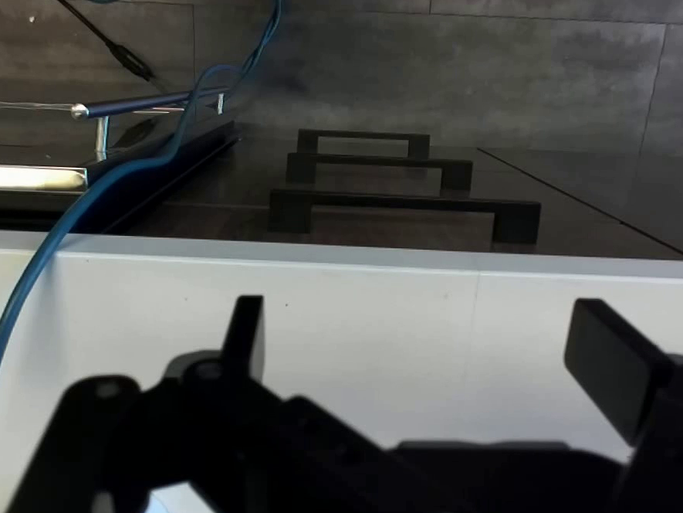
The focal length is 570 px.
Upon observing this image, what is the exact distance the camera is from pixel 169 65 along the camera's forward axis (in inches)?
43.96

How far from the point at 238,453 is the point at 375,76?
1110 mm

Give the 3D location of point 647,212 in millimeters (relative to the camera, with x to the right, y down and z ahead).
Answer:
(319, -47, 616)

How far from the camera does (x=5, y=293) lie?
0.347m

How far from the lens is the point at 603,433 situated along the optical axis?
39.3 cm

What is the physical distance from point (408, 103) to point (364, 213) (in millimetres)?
713

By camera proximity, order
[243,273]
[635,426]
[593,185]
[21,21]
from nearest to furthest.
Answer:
[635,426] < [243,273] < [593,185] < [21,21]

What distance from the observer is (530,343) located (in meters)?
0.369

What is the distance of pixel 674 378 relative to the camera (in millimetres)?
121

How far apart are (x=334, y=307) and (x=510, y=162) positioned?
2.297ft

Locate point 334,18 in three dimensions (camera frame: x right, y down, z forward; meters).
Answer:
(-0.015, -0.458, 1.097)

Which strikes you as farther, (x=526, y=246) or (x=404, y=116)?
(x=404, y=116)

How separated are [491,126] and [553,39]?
192 mm

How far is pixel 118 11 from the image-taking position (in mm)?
1085

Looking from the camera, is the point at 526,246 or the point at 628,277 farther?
the point at 526,246

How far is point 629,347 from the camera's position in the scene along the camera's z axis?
5.28 inches

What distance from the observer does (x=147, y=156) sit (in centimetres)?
49.2

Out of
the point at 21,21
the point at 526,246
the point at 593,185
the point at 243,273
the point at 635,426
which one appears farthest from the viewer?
the point at 21,21

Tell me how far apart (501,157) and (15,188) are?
84.3 cm

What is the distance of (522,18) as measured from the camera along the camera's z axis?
1.105m

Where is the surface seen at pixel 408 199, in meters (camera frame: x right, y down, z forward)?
(0.054, -0.046, 0.465)

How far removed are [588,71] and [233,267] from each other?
102.9cm

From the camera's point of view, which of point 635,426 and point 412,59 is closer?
point 635,426
